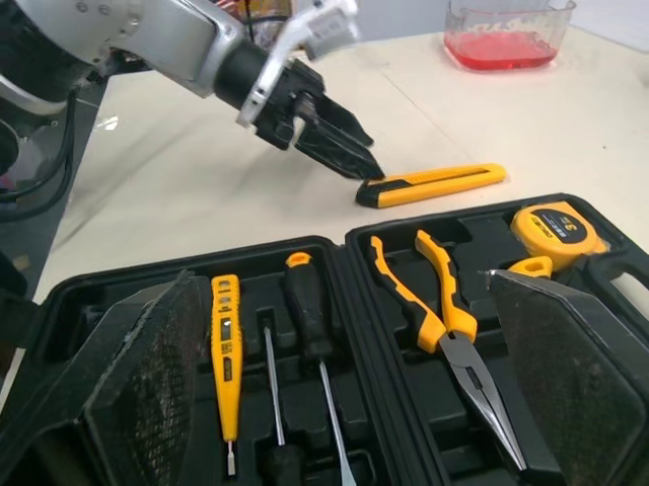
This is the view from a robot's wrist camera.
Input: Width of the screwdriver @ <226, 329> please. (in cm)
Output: 1.4 cm.
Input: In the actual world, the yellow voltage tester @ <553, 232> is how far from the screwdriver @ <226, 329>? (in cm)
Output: 22.9 cm.
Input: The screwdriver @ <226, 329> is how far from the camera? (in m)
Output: 0.232 m.
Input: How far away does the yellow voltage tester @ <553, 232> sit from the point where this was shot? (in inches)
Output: 10.9 in.
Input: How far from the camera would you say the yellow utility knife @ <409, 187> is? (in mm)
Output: 354 mm.
